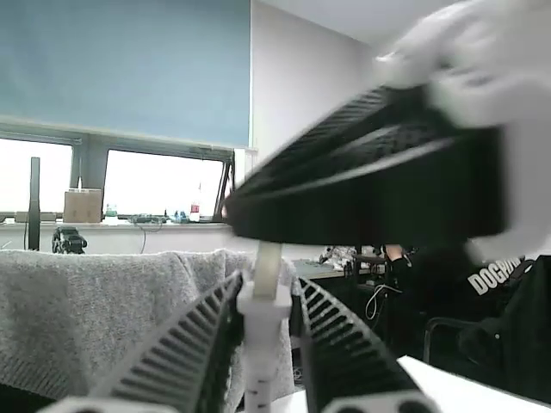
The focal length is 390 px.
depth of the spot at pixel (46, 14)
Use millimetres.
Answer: 1752 millimetres
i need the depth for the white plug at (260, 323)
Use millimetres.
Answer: 116 millimetres
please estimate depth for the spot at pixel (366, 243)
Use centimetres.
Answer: 10.5 centimetres
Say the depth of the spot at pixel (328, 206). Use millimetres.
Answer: 106 millimetres
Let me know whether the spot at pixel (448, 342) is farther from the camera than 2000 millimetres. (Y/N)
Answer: N
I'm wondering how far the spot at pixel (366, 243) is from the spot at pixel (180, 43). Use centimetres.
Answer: 224.9 centimetres
